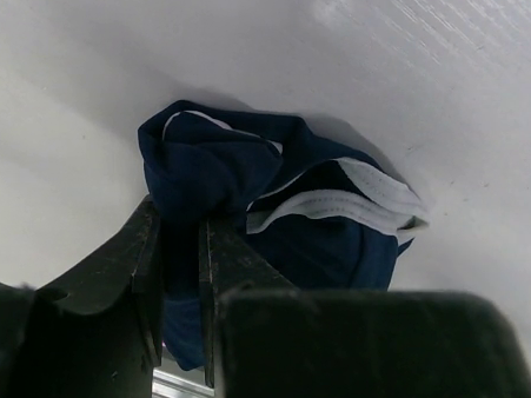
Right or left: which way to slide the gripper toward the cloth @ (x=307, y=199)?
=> Right
